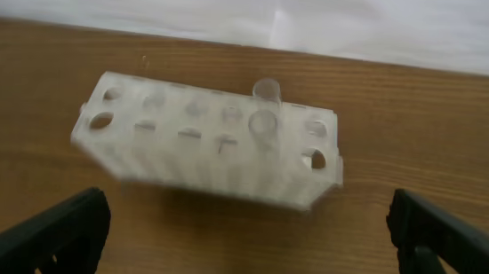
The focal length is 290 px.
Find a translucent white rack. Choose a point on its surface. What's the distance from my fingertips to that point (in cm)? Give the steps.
Where the fingertips would meet: at (248, 206), depth: about 9.9 cm
Translucent white rack: at (205, 144), depth: about 20.1 cm
Ahead = object depth - fingertip depth = 20.1 - 9.9 = 10.2 cm
Right of the fingertips: about -2.9 cm
Down from the fingertips: about -1.1 cm
Distance = sqrt(ahead^2 + right^2 + down^2) = sqrt(10.2^2 + (-2.9)^2 + (-1.1)^2) = 10.7 cm
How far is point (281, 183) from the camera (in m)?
0.240
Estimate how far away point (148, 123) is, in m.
0.204
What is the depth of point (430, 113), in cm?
33.3
